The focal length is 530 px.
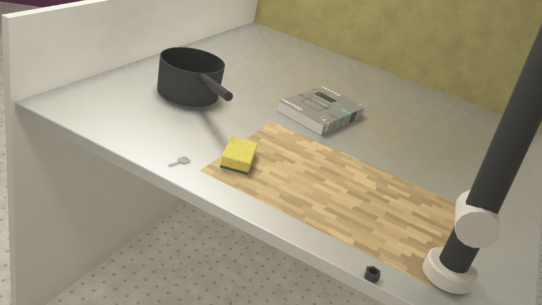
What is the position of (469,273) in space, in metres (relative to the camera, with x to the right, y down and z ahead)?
(0.358, 0.219, 0.958)

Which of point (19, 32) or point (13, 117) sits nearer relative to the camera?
point (19, 32)

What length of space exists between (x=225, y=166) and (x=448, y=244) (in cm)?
47.5

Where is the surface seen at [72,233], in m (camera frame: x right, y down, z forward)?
(-0.597, 0.243, 1.601)

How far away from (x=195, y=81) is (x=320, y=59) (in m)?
0.707

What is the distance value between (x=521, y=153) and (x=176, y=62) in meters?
0.934

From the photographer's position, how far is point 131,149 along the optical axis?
1131 millimetres

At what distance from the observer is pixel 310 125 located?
1395 millimetres

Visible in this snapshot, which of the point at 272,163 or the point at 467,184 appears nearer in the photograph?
the point at 272,163

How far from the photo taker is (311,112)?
141.4 cm

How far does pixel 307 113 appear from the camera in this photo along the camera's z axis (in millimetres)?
1405

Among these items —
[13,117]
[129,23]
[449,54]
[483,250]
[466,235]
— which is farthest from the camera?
[449,54]

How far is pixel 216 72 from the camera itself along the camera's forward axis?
134.4 cm

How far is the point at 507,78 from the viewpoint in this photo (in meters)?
1.769

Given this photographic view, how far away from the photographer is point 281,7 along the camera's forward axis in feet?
6.695

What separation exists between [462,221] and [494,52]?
1058 mm

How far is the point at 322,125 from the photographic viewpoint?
1370mm

